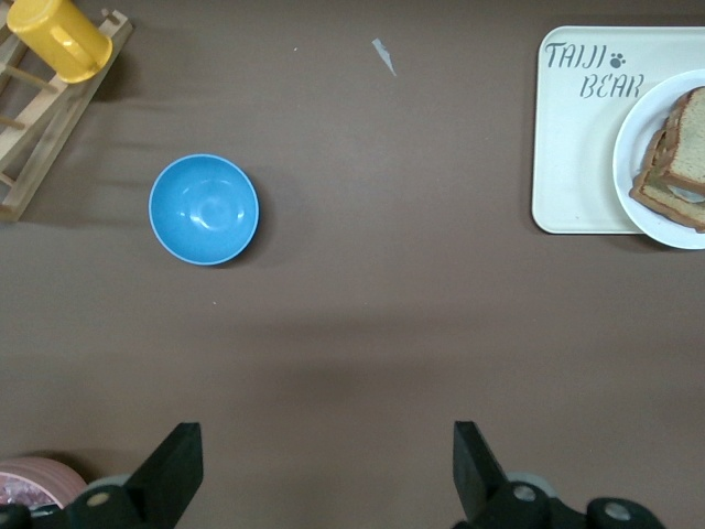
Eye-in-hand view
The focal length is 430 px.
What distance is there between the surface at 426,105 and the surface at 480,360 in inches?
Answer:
13.9 inches.
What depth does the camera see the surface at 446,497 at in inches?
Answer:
24.0 inches.
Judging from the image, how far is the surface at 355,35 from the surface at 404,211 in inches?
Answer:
9.2 inches.
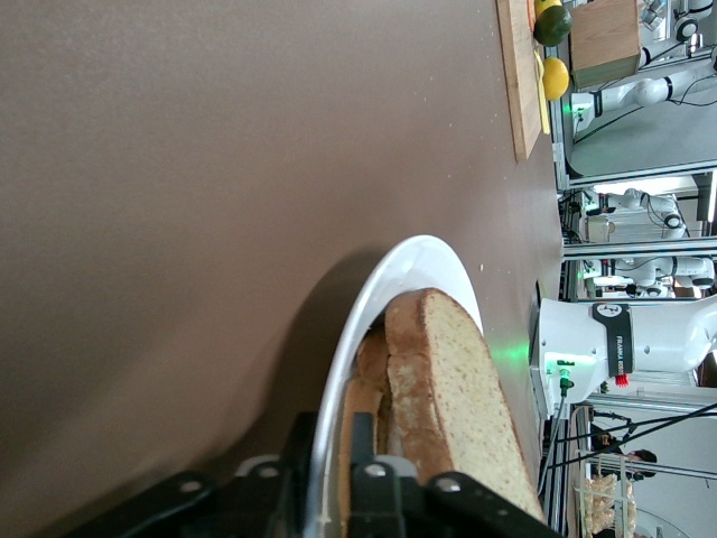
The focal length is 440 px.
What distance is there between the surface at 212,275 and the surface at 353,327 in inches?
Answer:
1.9 inches.
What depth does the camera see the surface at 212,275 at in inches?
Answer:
5.4 inches.
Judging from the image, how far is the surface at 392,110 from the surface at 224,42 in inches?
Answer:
5.5 inches.
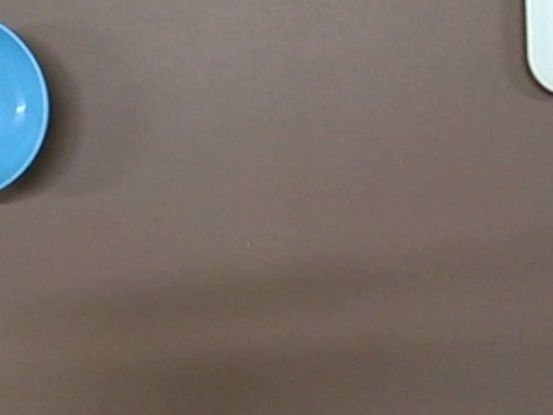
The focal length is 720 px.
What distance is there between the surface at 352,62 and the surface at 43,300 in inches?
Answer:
12.0 inches.
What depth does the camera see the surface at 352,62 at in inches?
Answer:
21.7 inches.
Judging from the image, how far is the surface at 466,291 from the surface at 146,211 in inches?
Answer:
10.2 inches.
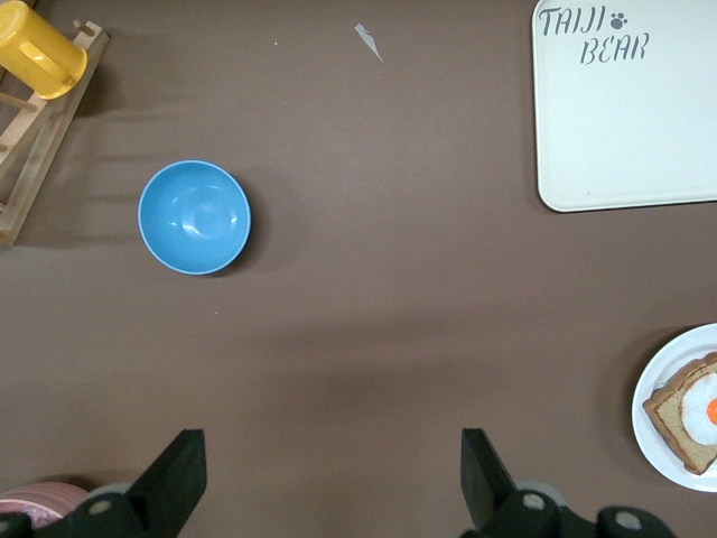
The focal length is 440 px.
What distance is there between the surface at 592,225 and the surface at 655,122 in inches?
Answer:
5.8 inches.
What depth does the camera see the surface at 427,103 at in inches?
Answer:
21.2 inches.
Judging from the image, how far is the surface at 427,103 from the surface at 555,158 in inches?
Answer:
6.9 inches.
